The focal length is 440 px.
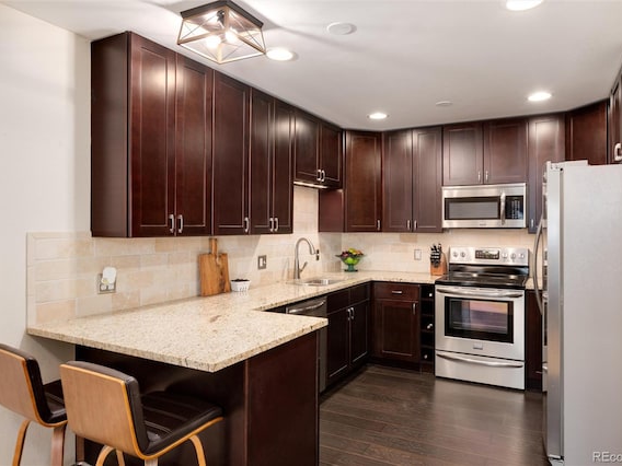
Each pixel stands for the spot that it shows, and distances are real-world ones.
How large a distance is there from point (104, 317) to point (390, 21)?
216 centimetres

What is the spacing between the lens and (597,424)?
7.61ft

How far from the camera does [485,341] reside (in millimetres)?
3863

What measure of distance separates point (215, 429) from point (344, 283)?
213cm

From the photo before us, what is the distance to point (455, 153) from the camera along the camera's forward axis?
433 centimetres

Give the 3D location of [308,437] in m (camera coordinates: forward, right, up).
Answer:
(2.21, -0.01, -1.04)

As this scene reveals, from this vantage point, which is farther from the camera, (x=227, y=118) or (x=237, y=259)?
(x=237, y=259)

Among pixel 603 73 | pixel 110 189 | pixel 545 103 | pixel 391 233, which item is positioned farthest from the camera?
pixel 391 233

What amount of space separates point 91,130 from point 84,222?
518 millimetres

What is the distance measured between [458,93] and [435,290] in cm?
177

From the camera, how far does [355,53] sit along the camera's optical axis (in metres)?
2.58

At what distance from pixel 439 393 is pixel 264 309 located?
189 cm

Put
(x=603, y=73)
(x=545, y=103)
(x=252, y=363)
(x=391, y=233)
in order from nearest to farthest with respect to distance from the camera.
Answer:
(x=252, y=363), (x=603, y=73), (x=545, y=103), (x=391, y=233)

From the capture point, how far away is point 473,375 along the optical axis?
12.8 ft

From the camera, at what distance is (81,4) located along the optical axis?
204 cm

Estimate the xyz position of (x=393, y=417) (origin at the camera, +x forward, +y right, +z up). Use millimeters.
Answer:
(3194, 607, -1356)

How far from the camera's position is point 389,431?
297 centimetres

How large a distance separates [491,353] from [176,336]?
2949mm

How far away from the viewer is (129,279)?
8.68 feet

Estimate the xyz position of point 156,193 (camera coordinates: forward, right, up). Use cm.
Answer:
(243, -86, 22)

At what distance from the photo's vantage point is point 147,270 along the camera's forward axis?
276cm

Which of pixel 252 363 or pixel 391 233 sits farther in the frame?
pixel 391 233

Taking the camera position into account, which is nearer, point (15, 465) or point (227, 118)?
point (15, 465)
